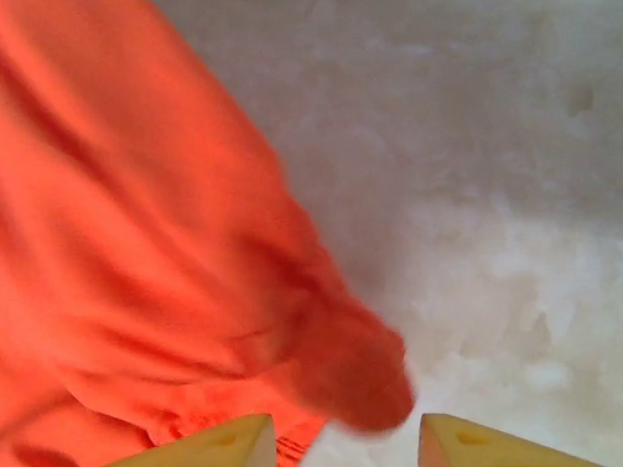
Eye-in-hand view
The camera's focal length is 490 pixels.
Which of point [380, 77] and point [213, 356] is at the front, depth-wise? point [213, 356]
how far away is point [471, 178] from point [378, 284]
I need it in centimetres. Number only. 6.7
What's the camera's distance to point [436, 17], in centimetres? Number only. 25.5
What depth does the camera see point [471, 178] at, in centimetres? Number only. 22.9
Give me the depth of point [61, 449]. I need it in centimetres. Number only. 21.9
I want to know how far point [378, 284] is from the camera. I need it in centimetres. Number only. 22.9
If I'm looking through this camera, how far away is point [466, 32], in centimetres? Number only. 24.9
